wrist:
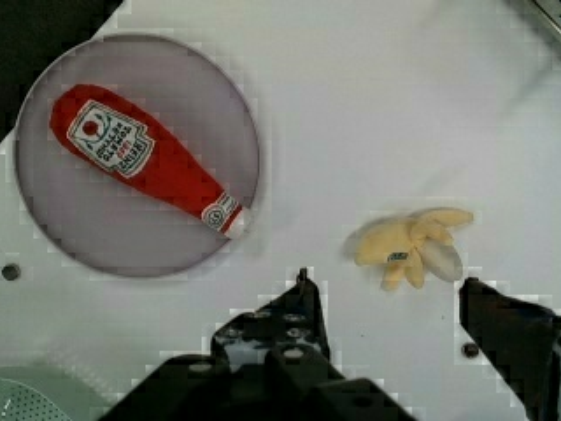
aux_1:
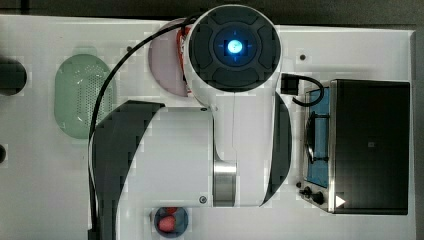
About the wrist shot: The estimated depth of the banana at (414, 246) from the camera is 57 cm.
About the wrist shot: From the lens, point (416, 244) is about 57 cm away.
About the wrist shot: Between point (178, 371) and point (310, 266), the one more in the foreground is point (178, 371).
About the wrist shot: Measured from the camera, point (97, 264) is 56 cm away.
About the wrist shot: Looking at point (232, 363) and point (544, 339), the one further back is point (544, 339).
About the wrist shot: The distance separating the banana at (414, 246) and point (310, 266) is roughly 11 cm.
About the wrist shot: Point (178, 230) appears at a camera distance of 56 cm.
